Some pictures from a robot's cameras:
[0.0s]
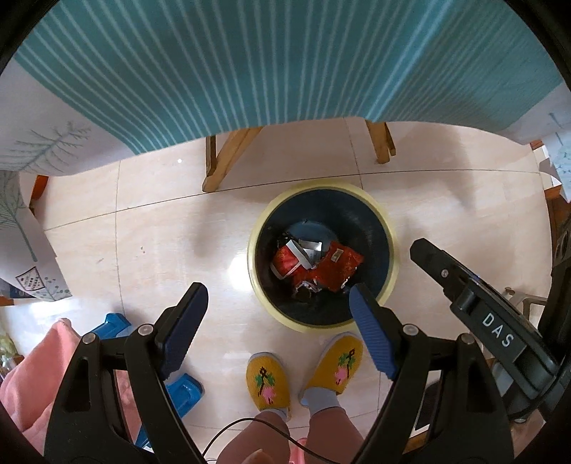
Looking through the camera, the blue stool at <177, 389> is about 20 inches away.
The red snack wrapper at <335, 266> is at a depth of 21 inches.
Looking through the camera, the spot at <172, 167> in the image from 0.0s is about 28 inches away.
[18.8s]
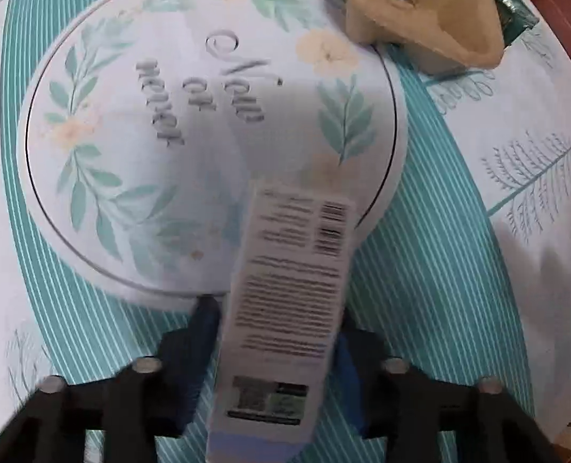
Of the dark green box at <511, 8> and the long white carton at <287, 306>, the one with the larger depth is the dark green box.
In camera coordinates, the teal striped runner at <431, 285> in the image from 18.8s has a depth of 6 inches.
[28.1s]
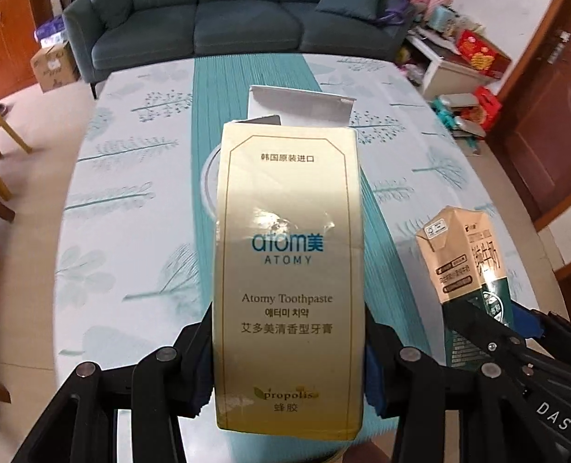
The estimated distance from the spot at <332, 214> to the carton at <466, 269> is 5 inches.
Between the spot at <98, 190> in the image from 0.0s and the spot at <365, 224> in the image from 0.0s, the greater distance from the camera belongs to the spot at <98, 190> in the image from 0.0s.
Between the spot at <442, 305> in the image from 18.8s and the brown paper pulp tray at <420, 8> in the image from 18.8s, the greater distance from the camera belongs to the brown paper pulp tray at <420, 8> in the image from 18.8s.
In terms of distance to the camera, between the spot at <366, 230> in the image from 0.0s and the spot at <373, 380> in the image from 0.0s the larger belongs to the spot at <373, 380> in the image from 0.0s.
